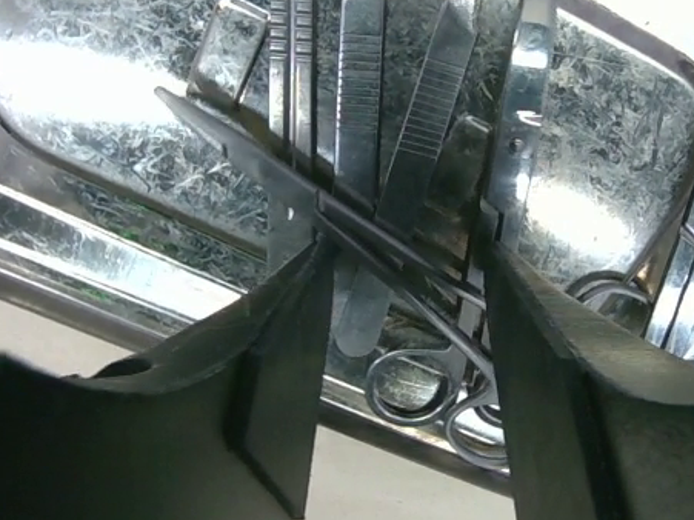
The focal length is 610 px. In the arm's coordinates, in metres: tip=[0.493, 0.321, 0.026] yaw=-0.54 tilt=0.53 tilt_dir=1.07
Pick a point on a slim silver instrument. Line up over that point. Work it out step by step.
Slim silver instrument: pixel (453, 40)
Where the gripper would land: (406, 252)
Error right in the picture ≈ 0.010 m
Error up in the picture ≈ 0.051 m
Picture right, in the arm's axes = (cos(yaw), sin(yaw)) = (cos(-0.54), sin(-0.54)) = (0.858, -0.514)
Picture up, in the arm's axes = (-sin(yaw), cos(yaw)) = (0.514, 0.858)
Move = error right × picture right + error up × picture up = 0.010 × (0.858, -0.514) + 0.051 × (0.514, 0.858) = (0.035, 0.039) m
Goal = tip + move = (0.493, 0.321) + (0.035, 0.039) = (0.528, 0.360) m
Length of the move = √(0.035² + 0.039²) = 0.052 m
Lined up before the move (within 0.02 m)? 0.052 ≥ 0.02, so no
